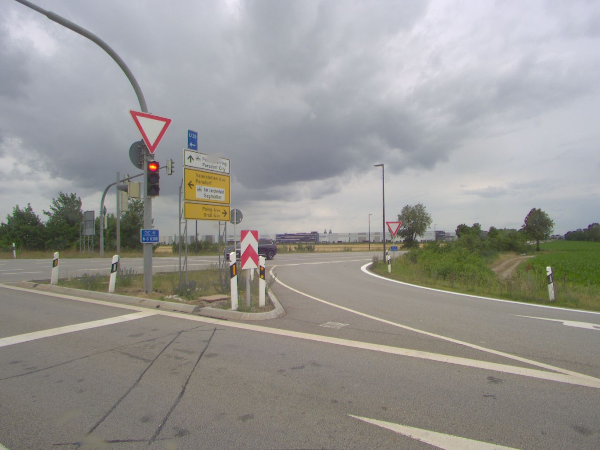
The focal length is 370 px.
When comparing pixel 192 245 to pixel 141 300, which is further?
pixel 192 245

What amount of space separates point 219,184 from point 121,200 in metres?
3.90

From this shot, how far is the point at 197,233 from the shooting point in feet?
125

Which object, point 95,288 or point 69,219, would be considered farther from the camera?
point 69,219

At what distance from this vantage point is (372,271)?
71.2 ft

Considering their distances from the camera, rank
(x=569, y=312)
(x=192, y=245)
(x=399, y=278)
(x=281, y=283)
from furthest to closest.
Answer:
(x=192, y=245) > (x=399, y=278) > (x=281, y=283) > (x=569, y=312)

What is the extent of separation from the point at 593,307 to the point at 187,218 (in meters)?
12.1

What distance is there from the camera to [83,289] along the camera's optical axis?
9.92 meters

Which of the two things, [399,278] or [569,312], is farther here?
[399,278]

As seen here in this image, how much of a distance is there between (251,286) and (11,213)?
41165 mm

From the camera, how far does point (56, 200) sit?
40.5m

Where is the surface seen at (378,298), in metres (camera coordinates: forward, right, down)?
(10.02, 2.16, 1.93)

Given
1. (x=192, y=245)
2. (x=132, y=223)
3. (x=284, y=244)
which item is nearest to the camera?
(x=132, y=223)

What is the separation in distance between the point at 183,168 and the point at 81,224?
34.0 meters

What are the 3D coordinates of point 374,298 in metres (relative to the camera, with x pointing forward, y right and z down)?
(9.75, 1.97, 1.89)

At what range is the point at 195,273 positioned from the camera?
16.8m

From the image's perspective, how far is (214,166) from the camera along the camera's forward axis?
528 inches

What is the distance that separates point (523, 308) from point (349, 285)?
5.90 metres

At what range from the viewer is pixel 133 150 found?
10.1 metres

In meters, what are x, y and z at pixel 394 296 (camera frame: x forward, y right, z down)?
(10.74, 2.77, 2.01)

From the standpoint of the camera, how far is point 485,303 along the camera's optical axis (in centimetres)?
992

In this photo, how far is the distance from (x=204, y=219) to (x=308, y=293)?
4.85 m

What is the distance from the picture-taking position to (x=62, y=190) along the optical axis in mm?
41068
